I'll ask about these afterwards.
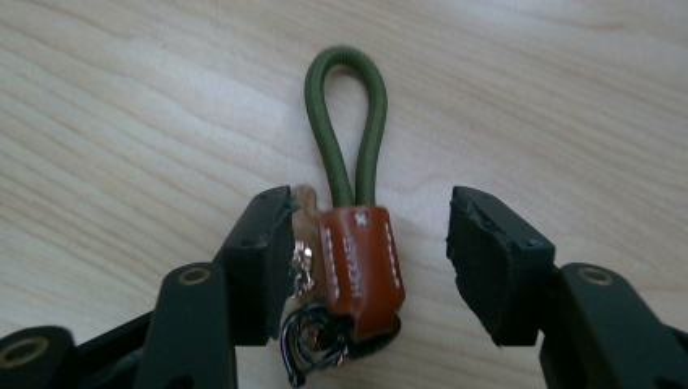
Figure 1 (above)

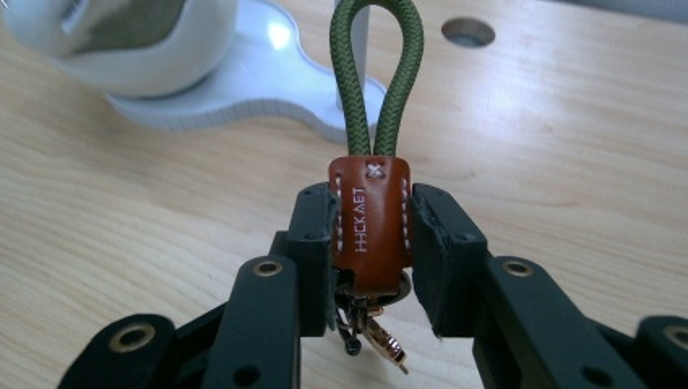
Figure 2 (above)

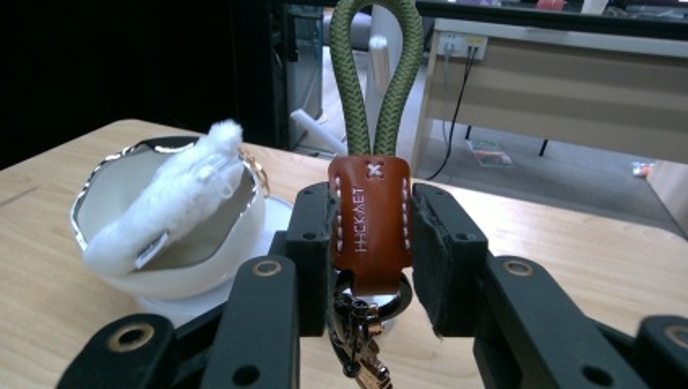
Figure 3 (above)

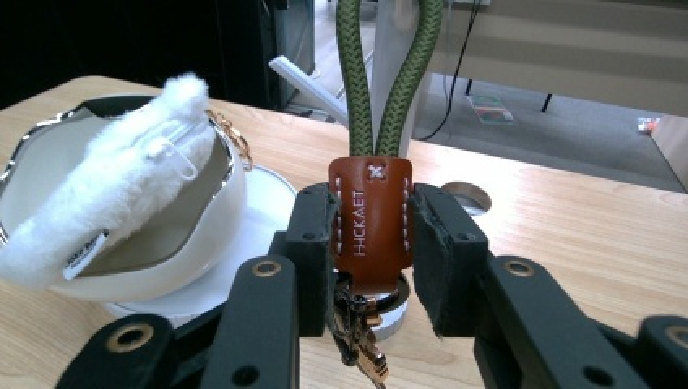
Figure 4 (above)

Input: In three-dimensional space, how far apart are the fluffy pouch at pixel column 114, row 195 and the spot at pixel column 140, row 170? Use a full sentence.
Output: Measured in 3D, the distance from the fluffy pouch at pixel column 114, row 195 to the spot at pixel column 140, row 170 is 1.5 cm.
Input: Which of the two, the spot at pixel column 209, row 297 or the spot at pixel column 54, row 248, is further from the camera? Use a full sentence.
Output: Of the spot at pixel column 209, row 297 and the spot at pixel column 54, row 248, the camera is farther from the spot at pixel column 209, row 297.
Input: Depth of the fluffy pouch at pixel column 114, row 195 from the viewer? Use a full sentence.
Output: The z-distance from the camera to the fluffy pouch at pixel column 114, row 195 is 14.5 cm.
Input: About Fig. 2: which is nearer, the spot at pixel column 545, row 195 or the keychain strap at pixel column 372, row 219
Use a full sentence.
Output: Depth-wise, of the spot at pixel column 545, row 195 and the keychain strap at pixel column 372, row 219, the nearer is the keychain strap at pixel column 372, row 219.
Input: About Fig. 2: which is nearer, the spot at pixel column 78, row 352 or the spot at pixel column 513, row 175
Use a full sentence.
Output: In the comparison between the spot at pixel column 78, row 352 and the spot at pixel column 513, row 175, the closer to the camera is the spot at pixel column 78, row 352.
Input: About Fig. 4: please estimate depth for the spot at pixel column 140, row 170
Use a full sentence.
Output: The z-distance from the camera to the spot at pixel column 140, row 170 is 15.4 cm.
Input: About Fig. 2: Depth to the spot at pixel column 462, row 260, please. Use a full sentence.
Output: The estimated depth of the spot at pixel column 462, row 260 from the camera is 7.5 cm.
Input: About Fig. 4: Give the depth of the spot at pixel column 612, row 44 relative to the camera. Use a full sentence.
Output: From where the picture was taken, the spot at pixel column 612, row 44 is about 126.0 cm away.
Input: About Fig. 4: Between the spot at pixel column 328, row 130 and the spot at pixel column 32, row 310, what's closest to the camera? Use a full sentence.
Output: In the comparison between the spot at pixel column 328, row 130 and the spot at pixel column 32, row 310, the closer to the camera is the spot at pixel column 32, row 310.
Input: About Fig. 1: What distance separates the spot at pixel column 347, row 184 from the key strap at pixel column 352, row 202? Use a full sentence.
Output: The spot at pixel column 347, row 184 and the key strap at pixel column 352, row 202 are 0.7 cm apart.
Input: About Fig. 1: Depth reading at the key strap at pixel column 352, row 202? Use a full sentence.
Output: The scene depth at the key strap at pixel column 352, row 202 is 12.5 cm.
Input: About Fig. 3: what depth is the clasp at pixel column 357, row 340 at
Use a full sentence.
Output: The clasp at pixel column 357, row 340 is at a depth of 9.2 cm.
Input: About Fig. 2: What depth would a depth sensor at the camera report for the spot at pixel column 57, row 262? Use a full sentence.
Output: The spot at pixel column 57, row 262 appears at a camera distance of 20.4 cm.
